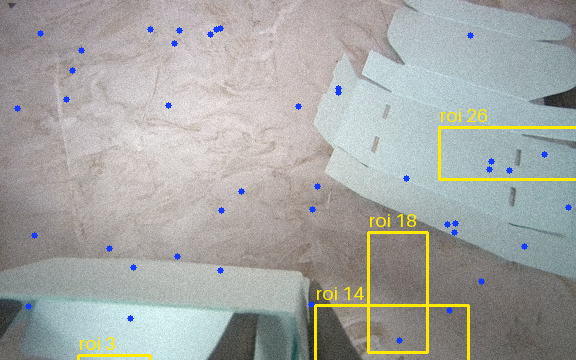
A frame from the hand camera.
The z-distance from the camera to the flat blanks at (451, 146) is nine inches.
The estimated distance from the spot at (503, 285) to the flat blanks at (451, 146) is five inches.
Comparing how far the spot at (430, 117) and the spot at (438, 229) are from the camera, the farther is the spot at (430, 117).
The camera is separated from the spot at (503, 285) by seven inches.
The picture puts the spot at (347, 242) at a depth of eight inches.
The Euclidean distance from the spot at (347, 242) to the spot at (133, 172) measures ten inches.
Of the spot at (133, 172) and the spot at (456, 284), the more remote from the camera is the spot at (133, 172).
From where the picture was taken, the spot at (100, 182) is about ten inches away.
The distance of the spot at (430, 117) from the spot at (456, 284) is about seven inches.
